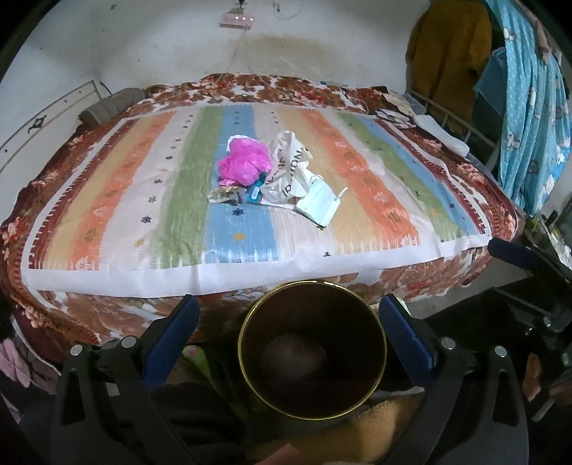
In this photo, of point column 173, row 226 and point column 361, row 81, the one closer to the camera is point column 173, row 226.
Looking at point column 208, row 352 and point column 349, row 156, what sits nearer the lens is point column 208, row 352.
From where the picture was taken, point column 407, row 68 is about 105.8 cm away.
